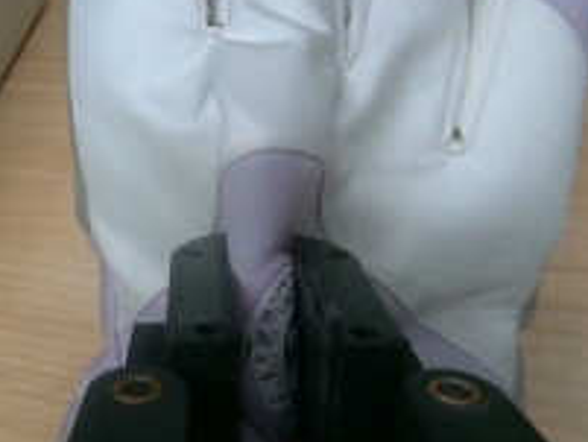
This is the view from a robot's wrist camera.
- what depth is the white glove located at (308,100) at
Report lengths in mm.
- around 118 mm
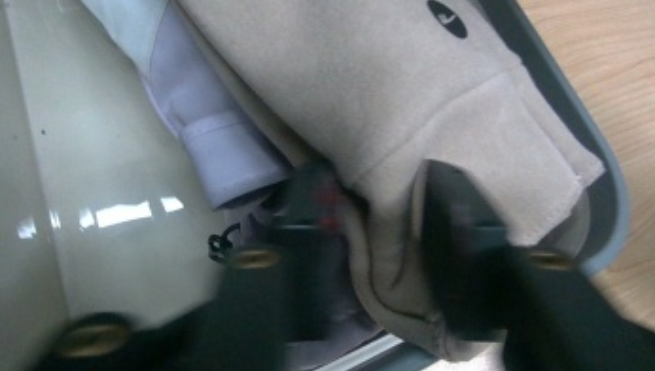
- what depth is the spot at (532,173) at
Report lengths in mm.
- around 100 mm
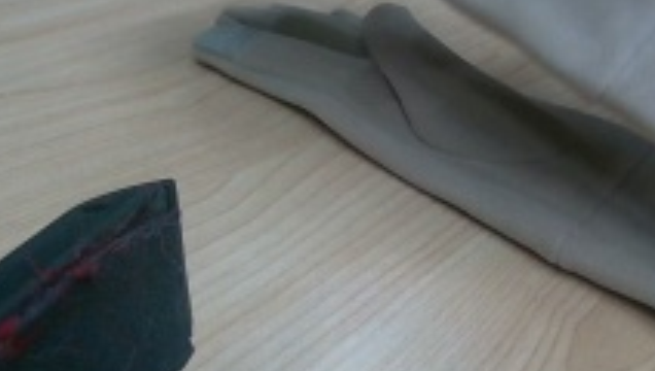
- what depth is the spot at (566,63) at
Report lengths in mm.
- around 190 mm
